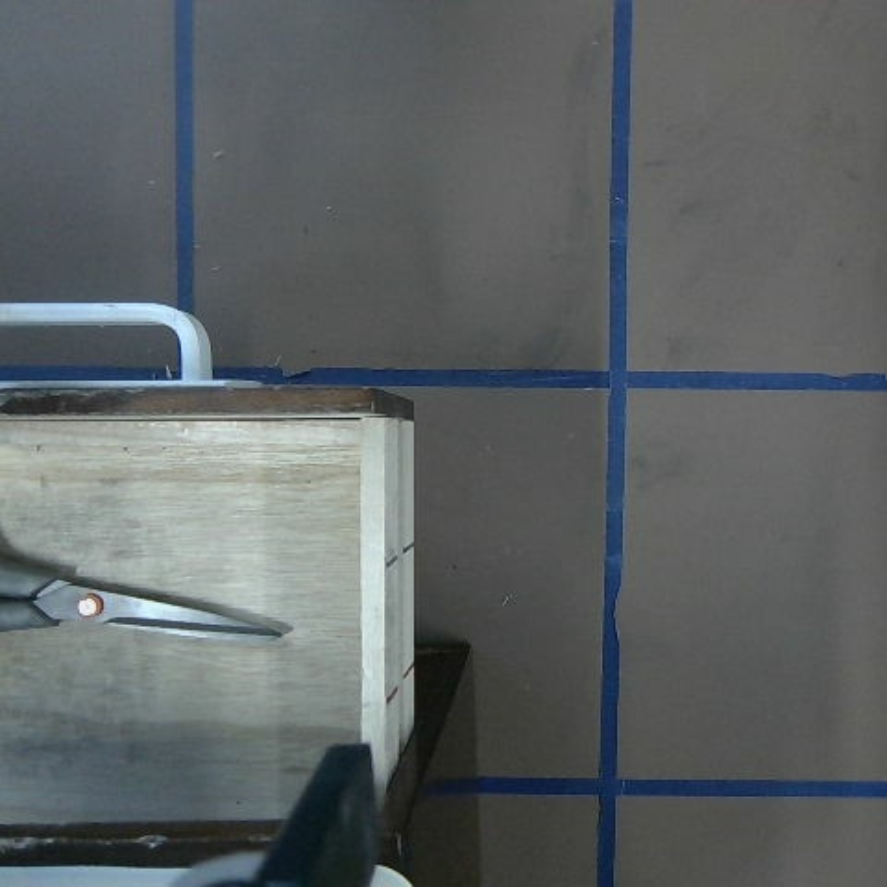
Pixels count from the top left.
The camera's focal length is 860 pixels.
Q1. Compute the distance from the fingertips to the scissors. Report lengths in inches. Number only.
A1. 12.8

